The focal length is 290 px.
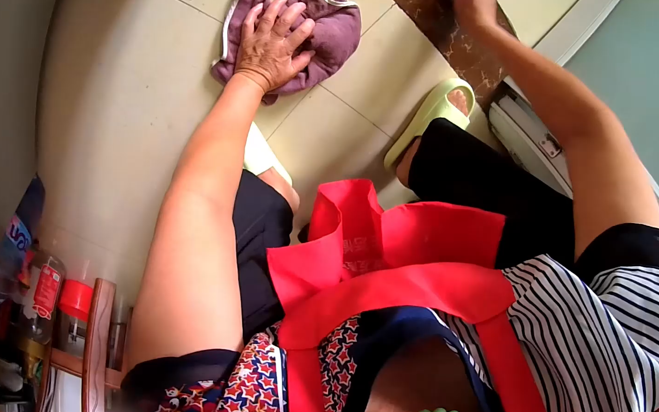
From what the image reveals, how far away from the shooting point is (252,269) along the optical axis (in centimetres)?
34.0

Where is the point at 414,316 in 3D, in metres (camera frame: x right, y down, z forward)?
(0.047, 0.062, 0.146)

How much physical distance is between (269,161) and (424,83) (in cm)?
33.6

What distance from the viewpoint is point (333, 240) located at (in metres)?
0.330

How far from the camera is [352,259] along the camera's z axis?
456mm

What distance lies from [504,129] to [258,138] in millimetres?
516

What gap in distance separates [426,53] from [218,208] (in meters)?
0.432

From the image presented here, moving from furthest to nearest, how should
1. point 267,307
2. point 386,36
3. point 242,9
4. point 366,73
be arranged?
point 366,73 → point 386,36 → point 242,9 → point 267,307

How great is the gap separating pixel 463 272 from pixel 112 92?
622 mm

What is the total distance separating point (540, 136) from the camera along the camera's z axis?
435 millimetres

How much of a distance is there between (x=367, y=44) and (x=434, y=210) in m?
0.298

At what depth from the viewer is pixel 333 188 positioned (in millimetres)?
436

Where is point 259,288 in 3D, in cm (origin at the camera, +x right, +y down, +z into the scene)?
(-8.1, 9.7, 31.7)

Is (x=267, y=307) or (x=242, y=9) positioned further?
(x=242, y=9)

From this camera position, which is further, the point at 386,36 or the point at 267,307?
the point at 386,36

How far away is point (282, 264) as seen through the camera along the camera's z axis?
32.8 cm

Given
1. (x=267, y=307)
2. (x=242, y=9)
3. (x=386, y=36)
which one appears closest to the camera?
(x=267, y=307)

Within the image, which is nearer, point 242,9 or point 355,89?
point 242,9

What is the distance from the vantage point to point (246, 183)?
0.449 metres

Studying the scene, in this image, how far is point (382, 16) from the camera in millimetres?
381

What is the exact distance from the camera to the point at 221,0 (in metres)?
0.320

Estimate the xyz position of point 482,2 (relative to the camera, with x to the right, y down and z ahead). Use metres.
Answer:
(0.225, -0.293, 0.292)

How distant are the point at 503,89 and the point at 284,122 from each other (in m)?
0.496
